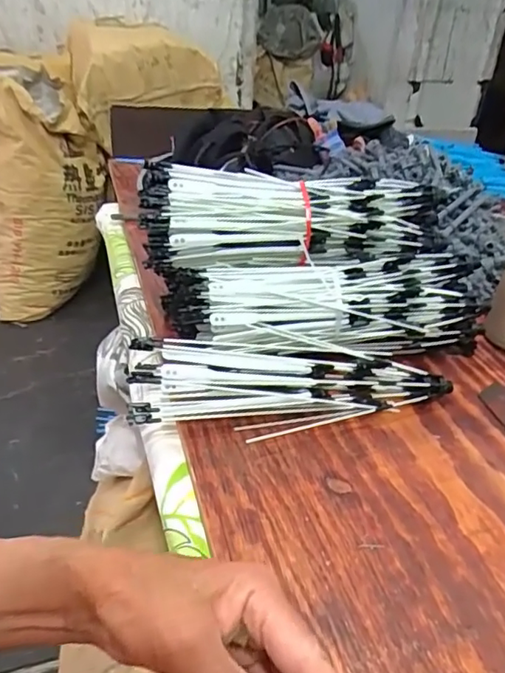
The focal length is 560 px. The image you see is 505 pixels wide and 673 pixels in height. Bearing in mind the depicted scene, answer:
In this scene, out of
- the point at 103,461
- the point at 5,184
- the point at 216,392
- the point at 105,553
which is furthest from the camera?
the point at 5,184

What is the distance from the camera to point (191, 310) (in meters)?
0.575

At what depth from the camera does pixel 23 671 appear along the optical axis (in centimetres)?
108.2

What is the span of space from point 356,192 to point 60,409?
1440 millimetres

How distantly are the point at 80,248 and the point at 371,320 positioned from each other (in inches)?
77.21

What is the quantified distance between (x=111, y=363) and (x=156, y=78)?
5.518ft

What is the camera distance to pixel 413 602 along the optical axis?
0.382 metres

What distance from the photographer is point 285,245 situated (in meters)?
0.607

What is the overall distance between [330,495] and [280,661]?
0.754ft

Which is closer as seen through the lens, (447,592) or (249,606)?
(249,606)

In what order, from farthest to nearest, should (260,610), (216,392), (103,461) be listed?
(103,461)
(216,392)
(260,610)

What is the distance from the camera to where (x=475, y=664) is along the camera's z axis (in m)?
0.345

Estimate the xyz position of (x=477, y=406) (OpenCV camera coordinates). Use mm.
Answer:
(243, 76, 585)

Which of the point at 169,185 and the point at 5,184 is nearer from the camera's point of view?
the point at 169,185

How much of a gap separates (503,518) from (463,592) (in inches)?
3.65

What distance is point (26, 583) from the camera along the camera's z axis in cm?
29.0

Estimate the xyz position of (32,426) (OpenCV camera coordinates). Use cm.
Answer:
(-67.9, 27.9, 174.9)

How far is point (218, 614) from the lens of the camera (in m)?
0.258

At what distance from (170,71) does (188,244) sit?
1.814 meters

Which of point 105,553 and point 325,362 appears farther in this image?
point 325,362

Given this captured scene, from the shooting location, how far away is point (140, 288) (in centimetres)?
80.8

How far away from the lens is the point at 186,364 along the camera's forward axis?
53.2cm

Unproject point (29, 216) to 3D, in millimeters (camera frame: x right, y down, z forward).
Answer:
(-858, -462, 2229)
